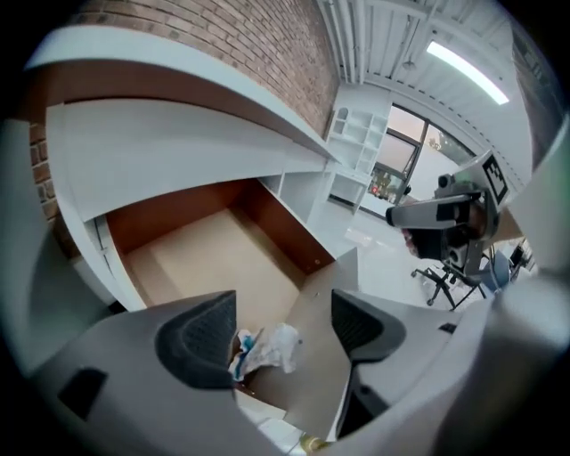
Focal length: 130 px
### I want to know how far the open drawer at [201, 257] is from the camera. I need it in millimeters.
213 millimeters or so.

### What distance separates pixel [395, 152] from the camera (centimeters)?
Roughly 223.9 centimeters from the viewpoint.

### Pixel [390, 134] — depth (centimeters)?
I'd say 210.3 centimeters.

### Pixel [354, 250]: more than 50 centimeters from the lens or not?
No.

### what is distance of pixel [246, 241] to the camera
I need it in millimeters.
The camera is 296 millimeters from pixel [246, 241].

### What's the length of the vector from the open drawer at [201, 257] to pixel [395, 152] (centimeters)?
I'd say 369.1 centimeters.

